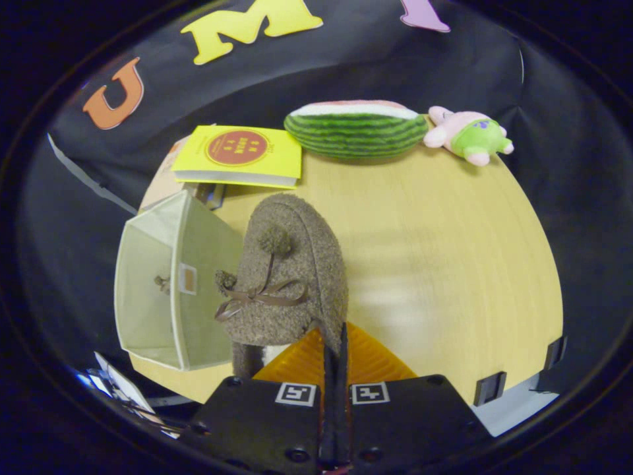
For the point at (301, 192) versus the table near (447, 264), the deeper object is the point at (301, 192).
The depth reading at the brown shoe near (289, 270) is 5.5 inches.
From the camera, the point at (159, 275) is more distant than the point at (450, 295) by 3.3 inches.
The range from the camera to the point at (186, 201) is 10.4 inches.
